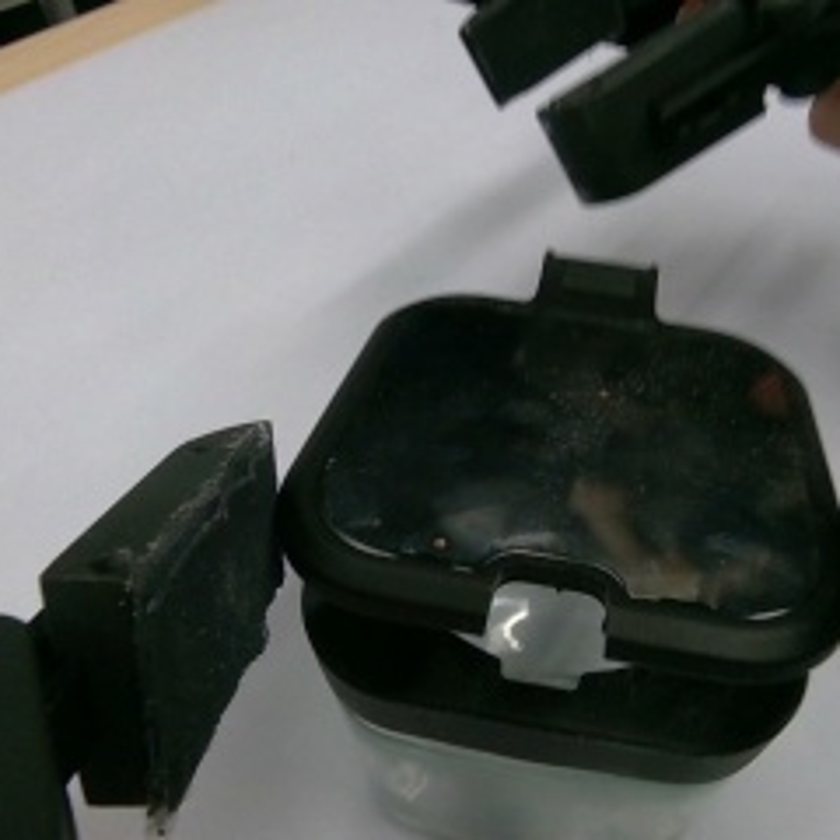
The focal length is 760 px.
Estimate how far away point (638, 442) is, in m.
0.122
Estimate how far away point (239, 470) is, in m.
0.084
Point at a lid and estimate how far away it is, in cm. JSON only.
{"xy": [561, 446], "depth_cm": 12.2}
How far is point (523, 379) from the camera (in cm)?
13.2
